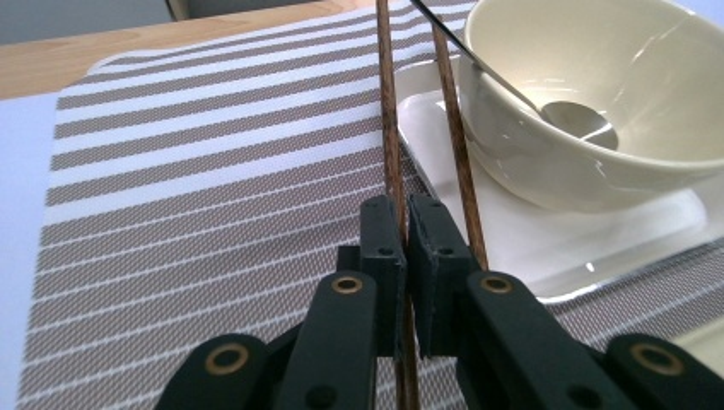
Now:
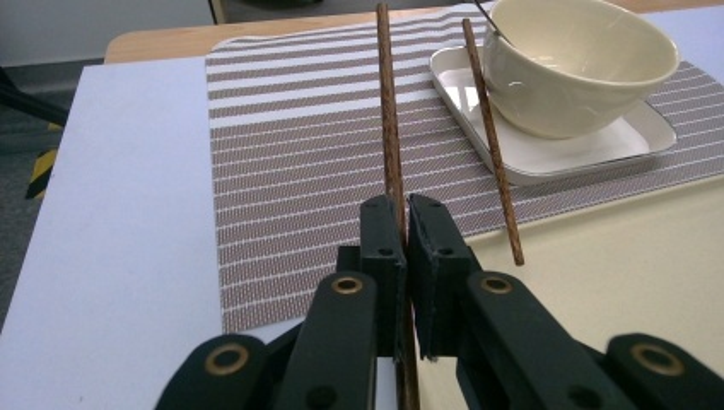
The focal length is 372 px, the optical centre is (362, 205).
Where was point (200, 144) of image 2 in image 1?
[25, 256]
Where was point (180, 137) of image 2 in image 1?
out of view
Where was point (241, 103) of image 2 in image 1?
[104, 173]
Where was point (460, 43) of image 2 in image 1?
[429, 50]
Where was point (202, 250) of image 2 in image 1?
out of view
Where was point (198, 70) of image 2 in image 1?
[45, 119]
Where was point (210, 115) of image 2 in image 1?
[52, 198]
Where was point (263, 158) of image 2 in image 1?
[123, 276]
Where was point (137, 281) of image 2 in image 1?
out of view
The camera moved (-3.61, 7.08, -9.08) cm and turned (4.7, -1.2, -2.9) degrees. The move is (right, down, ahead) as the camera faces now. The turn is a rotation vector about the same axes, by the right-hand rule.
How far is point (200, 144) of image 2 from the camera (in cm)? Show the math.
Same point in image 1: (25, 256)
Lens distortion: small
Corrected for the turn = (25, 256) rotated by (-4.7, 1.2, 2.9) degrees = (32, 269)
Disparity in x = 32 - 200 = -168 px
Pixels from centre = 32 - 362 = -330 px
Depth = (focal length · move right - pixels from centre · move ahead) / disparity = (372 · (-3.61) - (-330) · (-9.08)) / (-168) = (-1342.92 - 2996.4) / (-168) = -4339.32 / (-168) = 25.8 cm
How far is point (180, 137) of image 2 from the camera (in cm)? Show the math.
Same point in image 1: out of view, so can't triangulate
Estimated depth ≈ 25.9 cm
